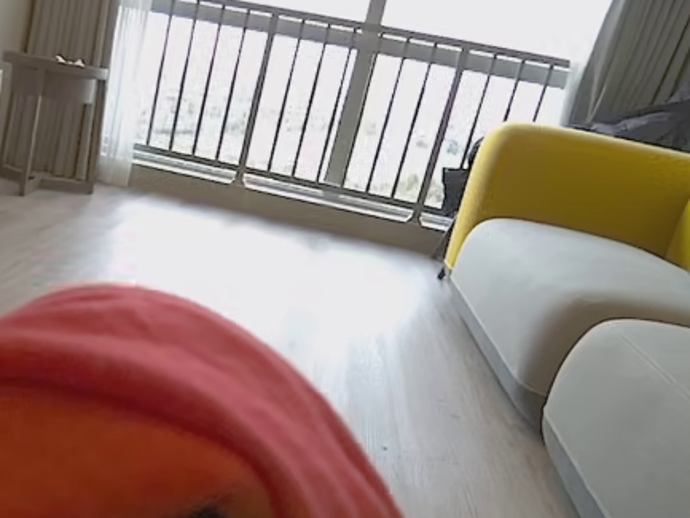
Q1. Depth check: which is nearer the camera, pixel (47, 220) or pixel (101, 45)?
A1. pixel (47, 220)

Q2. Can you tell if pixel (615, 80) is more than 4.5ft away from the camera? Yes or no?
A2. yes

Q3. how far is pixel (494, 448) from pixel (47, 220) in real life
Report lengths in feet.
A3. 5.2

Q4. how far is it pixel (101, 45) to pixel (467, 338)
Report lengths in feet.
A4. 6.3

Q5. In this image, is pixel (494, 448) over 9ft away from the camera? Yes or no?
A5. no

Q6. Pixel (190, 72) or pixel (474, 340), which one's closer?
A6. pixel (474, 340)

